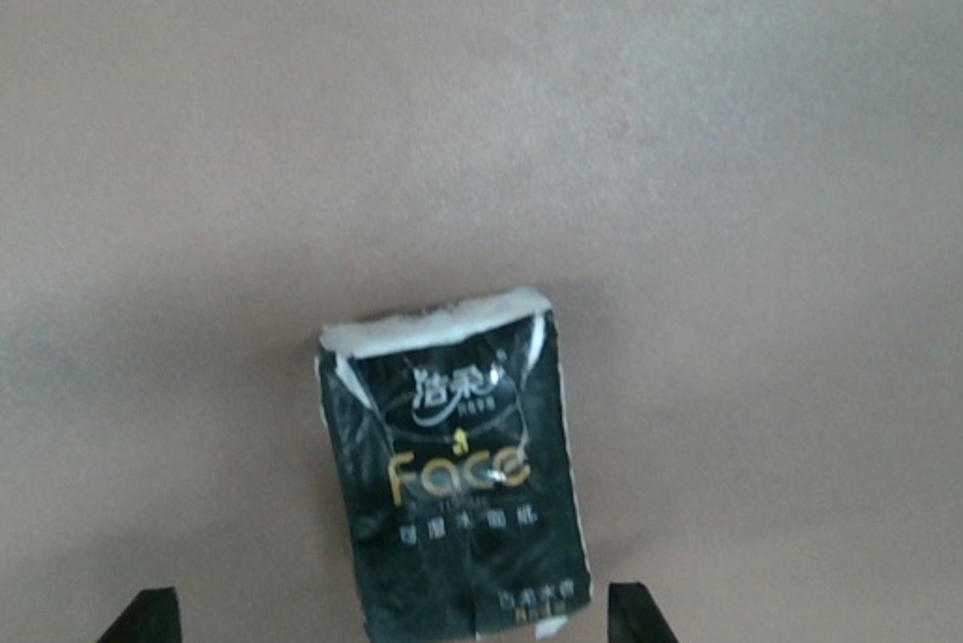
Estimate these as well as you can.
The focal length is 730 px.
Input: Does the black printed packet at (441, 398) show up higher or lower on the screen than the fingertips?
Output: higher
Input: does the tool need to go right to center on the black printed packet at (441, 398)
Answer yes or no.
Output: yes
